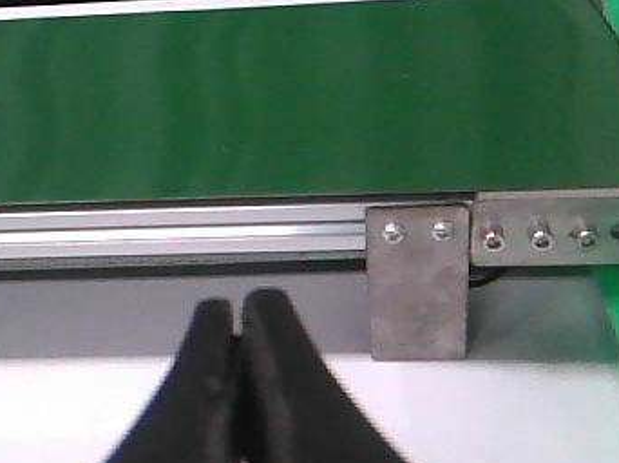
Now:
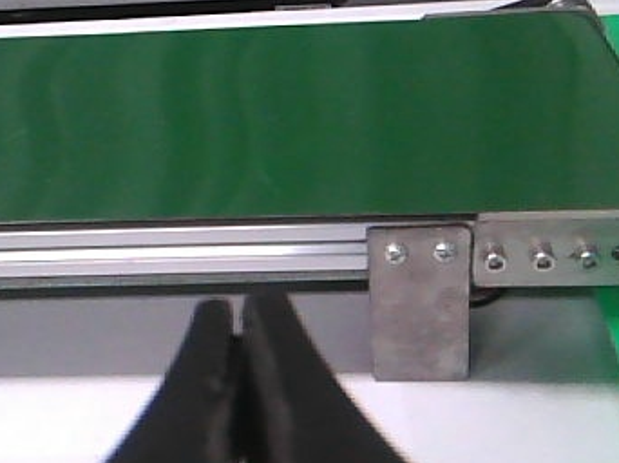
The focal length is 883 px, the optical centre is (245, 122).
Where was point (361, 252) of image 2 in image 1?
[359, 232]
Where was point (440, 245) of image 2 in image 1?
[438, 224]
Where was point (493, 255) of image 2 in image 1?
[491, 235]
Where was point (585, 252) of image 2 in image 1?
[584, 231]
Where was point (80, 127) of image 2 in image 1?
[78, 109]
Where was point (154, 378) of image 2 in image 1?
[154, 359]
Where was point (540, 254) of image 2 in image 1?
[538, 233]
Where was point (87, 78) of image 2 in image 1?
[85, 60]
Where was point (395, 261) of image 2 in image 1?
[393, 241]
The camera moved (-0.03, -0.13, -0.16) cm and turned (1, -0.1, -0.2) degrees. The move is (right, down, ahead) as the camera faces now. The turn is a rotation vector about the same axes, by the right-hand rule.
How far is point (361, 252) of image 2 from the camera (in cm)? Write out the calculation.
Match in image 1: (359, 232)
Lens distortion: small
Corrected for the turn = (359, 232) rotated by (-1, 0.1, 0.2) degrees = (360, 248)
Disparity in y = 248 − 252 = -4 px, too small to triangulate
Depth by eye ≈ 30.0 cm
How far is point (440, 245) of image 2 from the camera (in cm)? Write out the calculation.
Match in image 1: (438, 224)
Lens distortion: small
Corrected for the turn = (438, 224) rotated by (-1, 0.1, 0.2) degrees = (440, 240)
Disparity in y = 240 − 245 = -5 px, too small to triangulate
Depth by eye ≈ 29.3 cm
